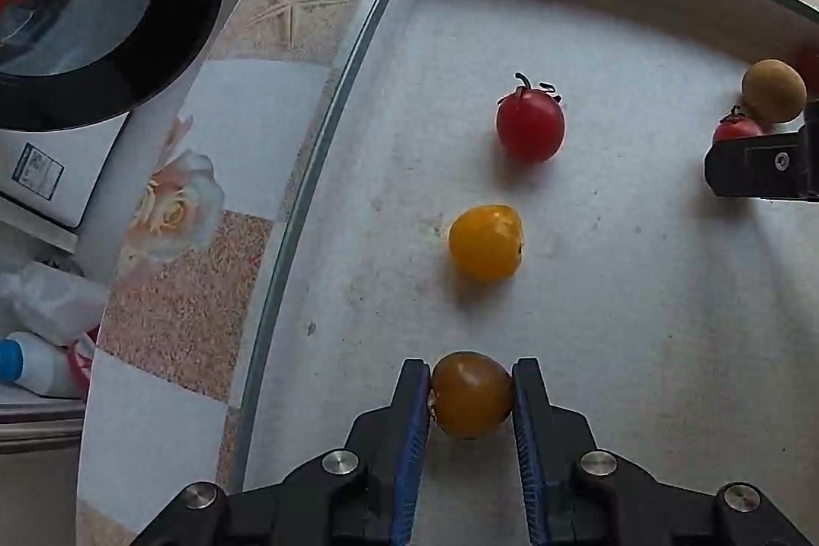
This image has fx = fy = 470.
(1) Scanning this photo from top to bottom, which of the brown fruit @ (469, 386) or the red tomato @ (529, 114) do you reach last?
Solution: the brown fruit
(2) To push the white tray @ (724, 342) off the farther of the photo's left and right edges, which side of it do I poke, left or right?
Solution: right
